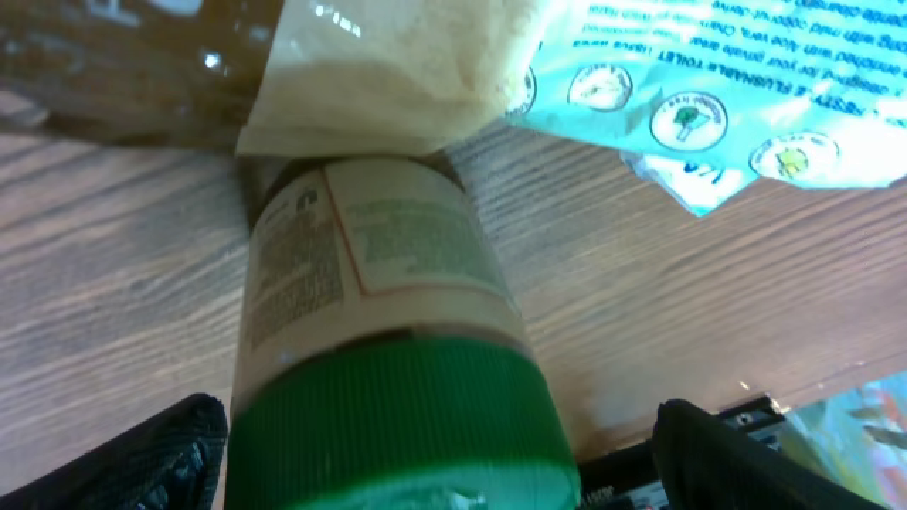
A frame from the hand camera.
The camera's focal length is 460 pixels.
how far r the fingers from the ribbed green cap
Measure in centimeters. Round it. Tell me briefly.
The distance from the fingertips to the ribbed green cap is 3 centimeters.

